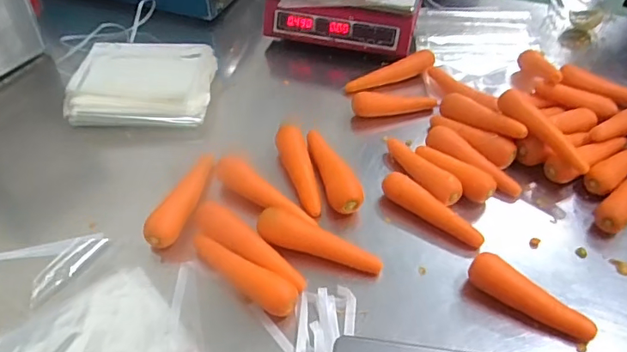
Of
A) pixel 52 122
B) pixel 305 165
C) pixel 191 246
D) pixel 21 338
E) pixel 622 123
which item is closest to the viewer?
pixel 21 338

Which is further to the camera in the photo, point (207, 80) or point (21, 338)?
point (207, 80)

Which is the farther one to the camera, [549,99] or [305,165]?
[549,99]

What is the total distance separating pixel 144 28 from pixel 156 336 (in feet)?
2.318

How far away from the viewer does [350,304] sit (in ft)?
2.067

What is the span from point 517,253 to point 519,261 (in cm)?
1.3

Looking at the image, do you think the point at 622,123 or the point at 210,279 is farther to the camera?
the point at 622,123

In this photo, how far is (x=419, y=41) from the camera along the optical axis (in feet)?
3.429

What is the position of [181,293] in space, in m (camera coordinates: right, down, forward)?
(-0.163, 0.145, 0.632)

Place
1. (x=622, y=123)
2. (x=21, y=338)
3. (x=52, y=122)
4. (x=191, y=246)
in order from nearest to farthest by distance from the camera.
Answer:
(x=21, y=338), (x=191, y=246), (x=622, y=123), (x=52, y=122)

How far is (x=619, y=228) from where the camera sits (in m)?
0.698

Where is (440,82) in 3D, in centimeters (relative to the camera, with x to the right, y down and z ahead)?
(23.2, -17.0, 93.3)

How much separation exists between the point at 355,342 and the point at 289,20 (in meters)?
0.729

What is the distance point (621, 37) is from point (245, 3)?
33.28 inches

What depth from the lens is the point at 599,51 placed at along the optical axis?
1.129 metres

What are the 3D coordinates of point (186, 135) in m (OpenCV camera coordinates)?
(-0.214, -0.069, 0.861)

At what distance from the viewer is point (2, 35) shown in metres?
0.915

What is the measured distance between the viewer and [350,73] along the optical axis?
1.065 metres

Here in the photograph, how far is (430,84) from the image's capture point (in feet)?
3.118

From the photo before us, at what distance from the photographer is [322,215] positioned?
76.0cm

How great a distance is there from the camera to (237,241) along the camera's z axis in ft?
2.118

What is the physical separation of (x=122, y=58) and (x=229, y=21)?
297mm

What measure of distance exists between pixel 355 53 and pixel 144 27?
443 millimetres
